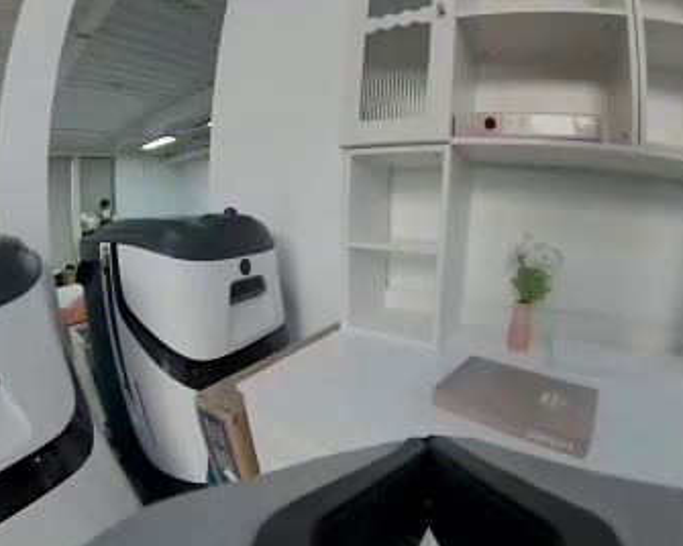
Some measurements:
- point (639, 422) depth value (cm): 35.2
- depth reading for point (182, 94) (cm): 361.3
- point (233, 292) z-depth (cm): 98.5
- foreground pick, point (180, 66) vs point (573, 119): point (573, 119)
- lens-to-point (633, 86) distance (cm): 38.6
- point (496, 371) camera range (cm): 53.5
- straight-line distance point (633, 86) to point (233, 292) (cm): 116.9
